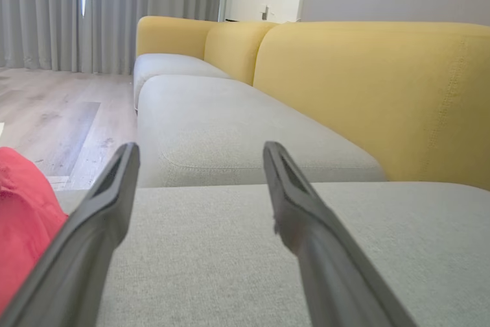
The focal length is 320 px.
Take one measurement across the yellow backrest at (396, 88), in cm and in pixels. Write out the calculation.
Actual span ≈ 40.3 cm
Endpoints: (386, 173), (404, 22)
Span in the image = √((404 - 386)² + (173 - 22)²) = 152 px
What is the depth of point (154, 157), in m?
0.707
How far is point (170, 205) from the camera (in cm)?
40.8
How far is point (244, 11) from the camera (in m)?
2.802
